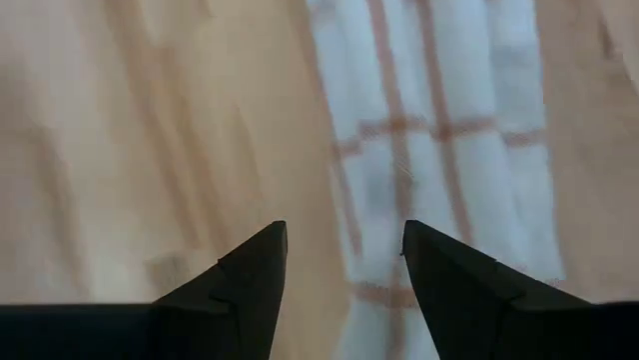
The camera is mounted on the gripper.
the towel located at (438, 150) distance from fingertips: 3.0 inches
